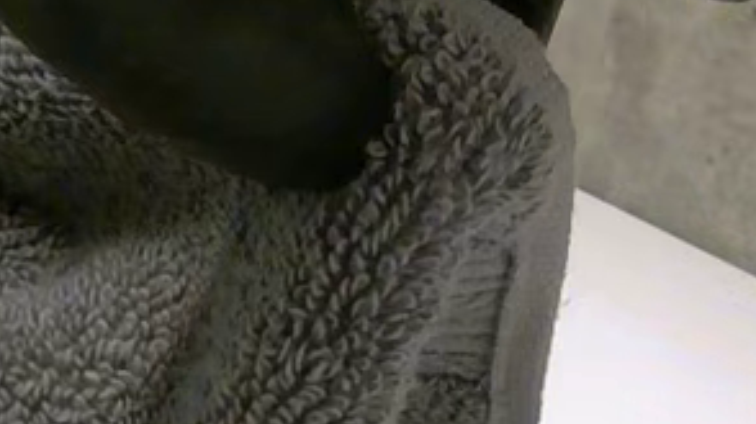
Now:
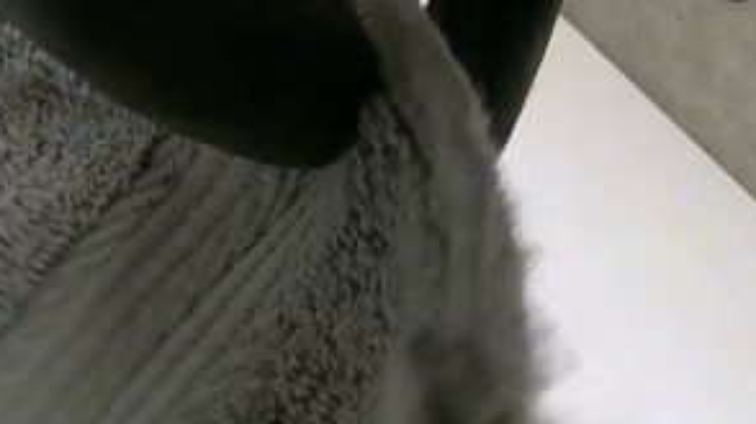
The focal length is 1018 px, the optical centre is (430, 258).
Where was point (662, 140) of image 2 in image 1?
[738, 289]
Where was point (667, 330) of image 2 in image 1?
out of view
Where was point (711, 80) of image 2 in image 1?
out of view
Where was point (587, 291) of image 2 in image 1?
out of view
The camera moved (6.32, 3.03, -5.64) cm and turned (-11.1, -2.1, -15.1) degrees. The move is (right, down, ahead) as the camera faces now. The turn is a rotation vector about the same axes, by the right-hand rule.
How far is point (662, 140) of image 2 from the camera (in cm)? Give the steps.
In image 1: (738, 289)
Lens distortion: small
Without the rotation = (738, 289) rotated by (11.1, 2.1, 15.1) degrees = (788, 178)
Disparity in x = 788 − 662 = 126 px
Pixels from centre = 788 − 430 = 358 px
Depth = (focal length × move right − pixels from centre × move ahead) ÷ disparity = (1018 × 6.32 − 358 × (-5.64)) ÷ 126 = (6433.76 − (-2019.12)) ÷ 126 = 8452.88 ÷ 126 = 67.1 cm
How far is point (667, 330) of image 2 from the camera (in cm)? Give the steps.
In image 1: out of view, so can't triangulate
Depth by eye ≈ 50.1 cm
